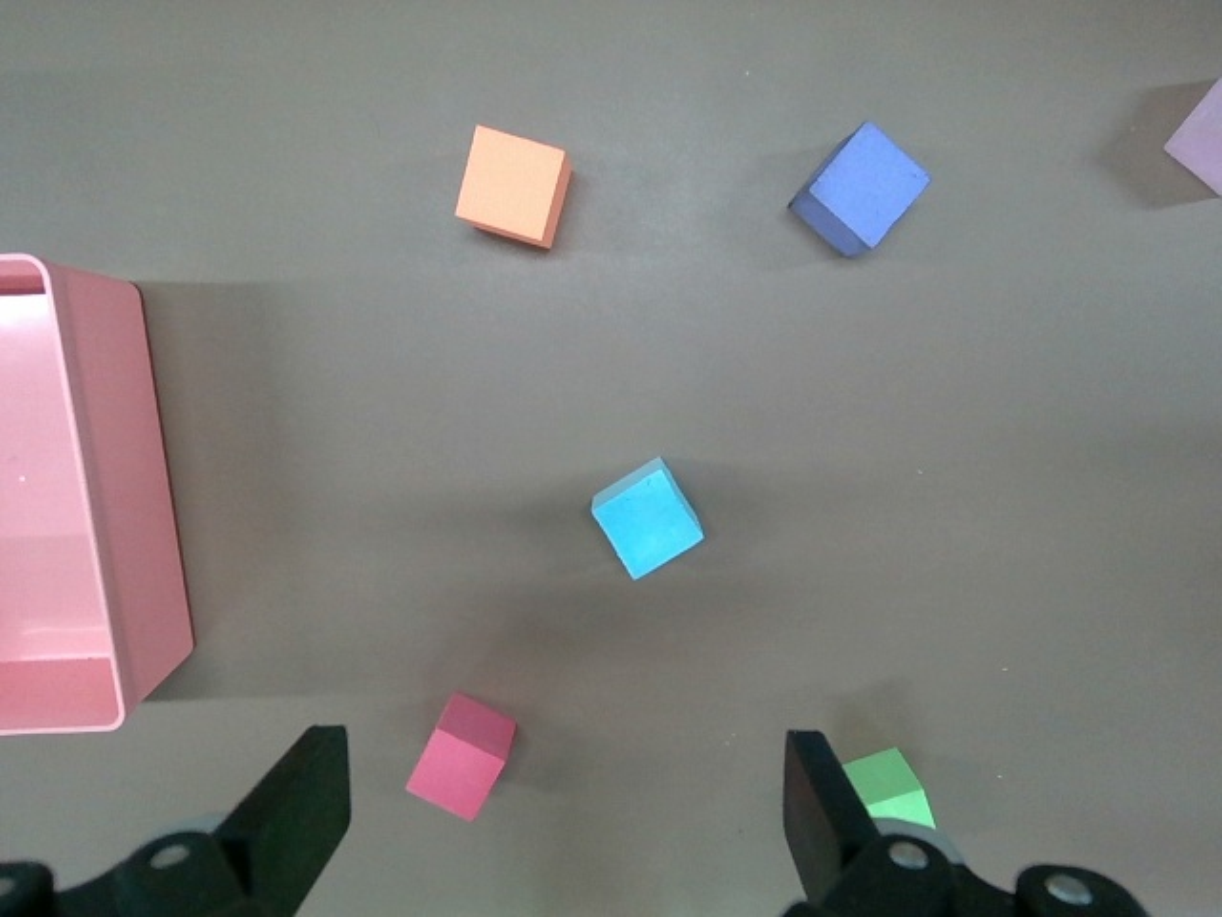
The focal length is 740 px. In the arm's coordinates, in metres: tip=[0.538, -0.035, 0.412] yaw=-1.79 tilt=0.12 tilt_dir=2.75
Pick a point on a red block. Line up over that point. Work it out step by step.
Red block: at (461, 765)
Where the gripper would land: (614, 437)
Offset right in the picture ≈ -0.121 m
Offset up in the picture ≈ -0.240 m
Picture right, in the arm's axes = (cos(yaw), sin(yaw)) = (cos(-1.79), sin(-1.79)) = (-0.217, -0.976)
Picture up, in the arm's axes = (-sin(yaw), cos(yaw)) = (0.976, -0.217)
Move = offset right × picture right + offset up × picture up = -0.121 × (-0.217, -0.976) + (-0.240) × (0.976, -0.217) = (-0.208, 0.170) m
Target = tip + move = (0.538, -0.035) + (-0.208, 0.170) = (0.330, 0.135) m
Length of the move = √((-0.208)² + 0.170²) = 0.269 m
Lined up already (within 0.02 m)? 0.269 ≥ 0.02, so no
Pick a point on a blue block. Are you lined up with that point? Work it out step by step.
Blue block: at (646, 516)
Where the gripper would land: (614, 437)
Offset right in the picture ≈ 0.023 m
Offset up in the picture ≈ -0.047 m
Picture right, in the arm's axes = (cos(yaw), sin(yaw)) = (cos(-1.79), sin(-1.79)) = (-0.217, -0.976)
Picture up, in the arm's axes = (-sin(yaw), cos(yaw)) = (0.976, -0.217)
Move = offset right × picture right + offset up × picture up = 0.023 × (-0.217, -0.976) + (-0.047) × (0.976, -0.217) = (-0.051, -0.012) m
Target = tip + move = (0.538, -0.035) + (-0.051, -0.012) = (0.487, -0.047) m
Length of the move = √((-0.051)² + (-0.012)²) = 0.052 m
Lined up (within 0.02 m)? 0.052 ≥ 0.02, so no
